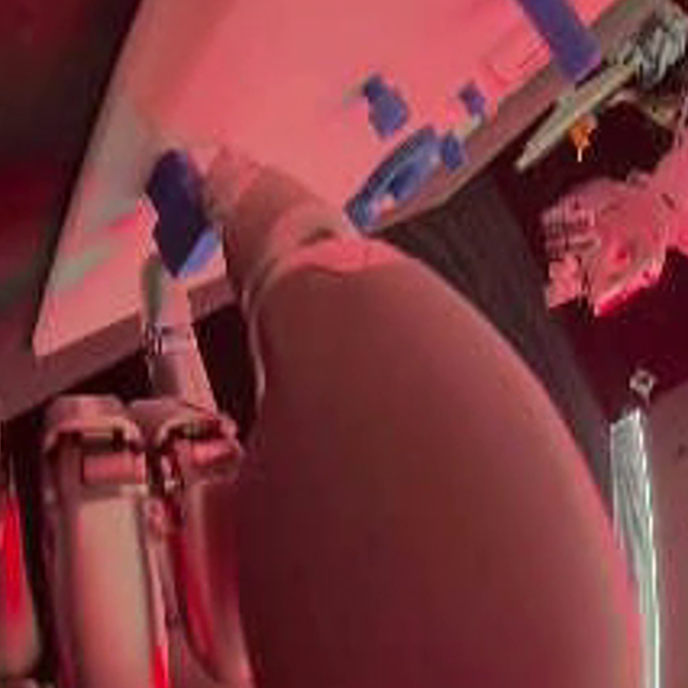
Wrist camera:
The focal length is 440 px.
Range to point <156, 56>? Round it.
around 3 inches
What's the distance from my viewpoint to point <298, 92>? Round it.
around 4 inches
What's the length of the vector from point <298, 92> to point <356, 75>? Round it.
around 1 inch
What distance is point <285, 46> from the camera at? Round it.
around 4 inches
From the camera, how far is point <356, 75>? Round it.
around 5 inches
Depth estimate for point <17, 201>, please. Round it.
around 4 inches
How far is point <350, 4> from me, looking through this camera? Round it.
around 4 inches
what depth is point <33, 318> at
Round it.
around 6 inches
